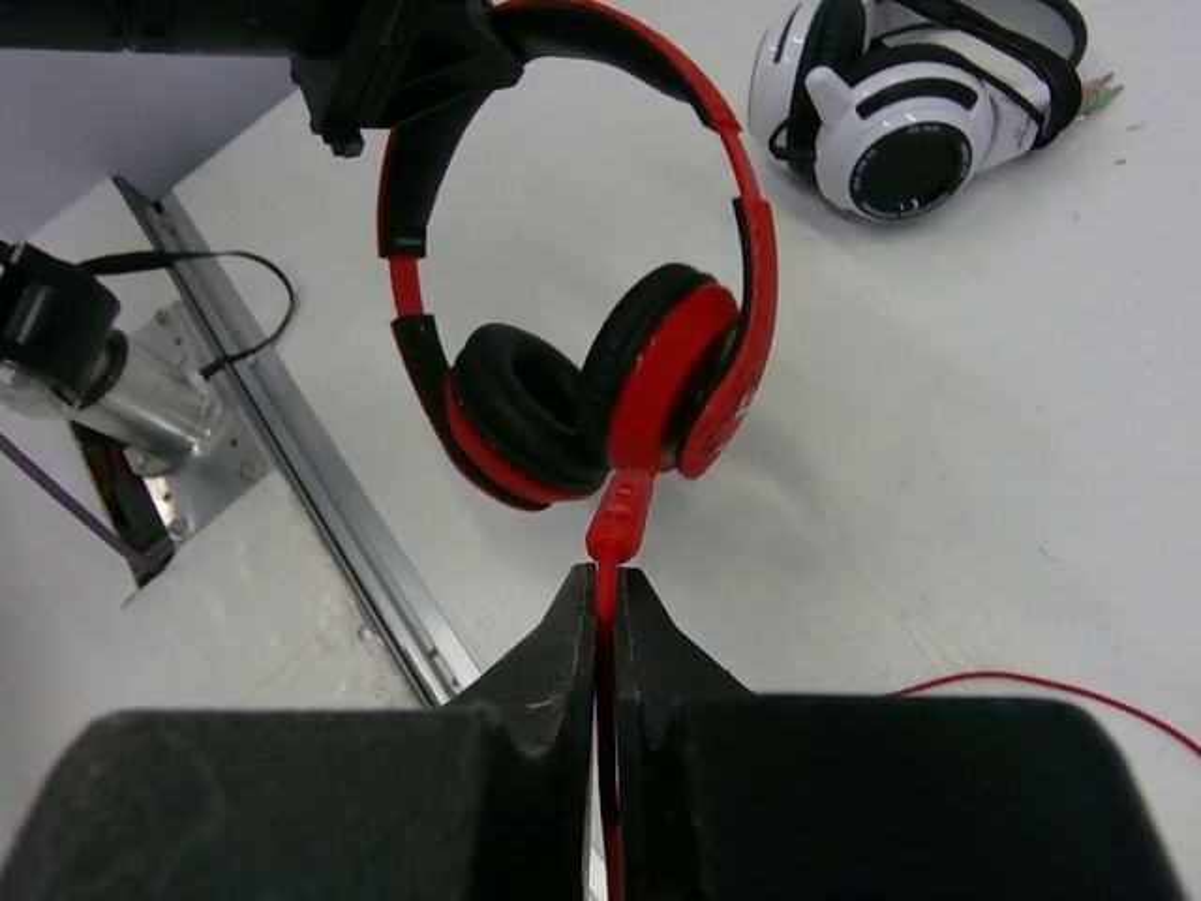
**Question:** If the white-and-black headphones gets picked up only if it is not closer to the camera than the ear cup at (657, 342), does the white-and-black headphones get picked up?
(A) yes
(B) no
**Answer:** A

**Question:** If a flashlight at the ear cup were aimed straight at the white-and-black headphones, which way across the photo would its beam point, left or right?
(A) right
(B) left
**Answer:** A

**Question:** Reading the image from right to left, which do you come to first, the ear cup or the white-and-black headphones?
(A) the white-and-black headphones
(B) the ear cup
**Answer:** A

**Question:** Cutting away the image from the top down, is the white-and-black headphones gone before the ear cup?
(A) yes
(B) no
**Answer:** A

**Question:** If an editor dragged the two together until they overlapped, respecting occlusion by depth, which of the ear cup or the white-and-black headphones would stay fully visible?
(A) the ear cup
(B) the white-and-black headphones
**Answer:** A

